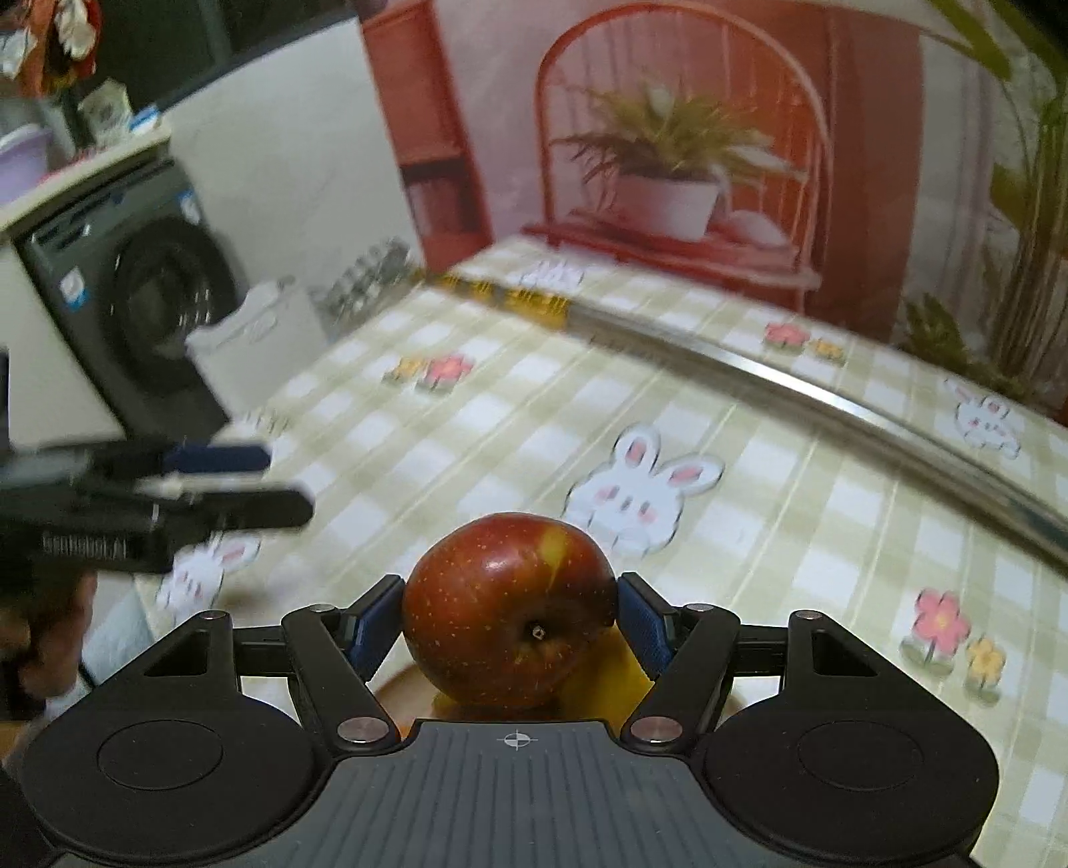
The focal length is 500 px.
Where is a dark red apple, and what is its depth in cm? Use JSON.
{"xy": [509, 608], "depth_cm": 11.6}
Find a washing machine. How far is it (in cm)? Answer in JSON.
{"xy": [147, 301], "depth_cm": 106.6}
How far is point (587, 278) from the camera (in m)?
0.507
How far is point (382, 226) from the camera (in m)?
1.250
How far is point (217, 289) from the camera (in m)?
1.224
